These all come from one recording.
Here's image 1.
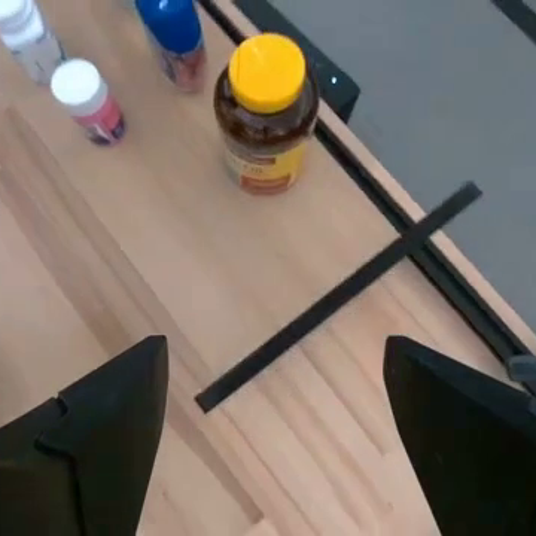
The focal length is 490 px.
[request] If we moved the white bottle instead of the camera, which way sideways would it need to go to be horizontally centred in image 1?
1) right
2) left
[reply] 1
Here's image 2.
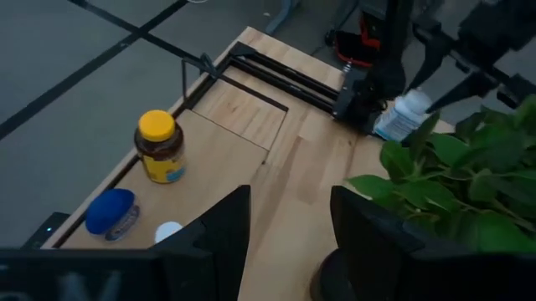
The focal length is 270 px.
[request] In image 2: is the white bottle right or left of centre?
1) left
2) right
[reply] 2
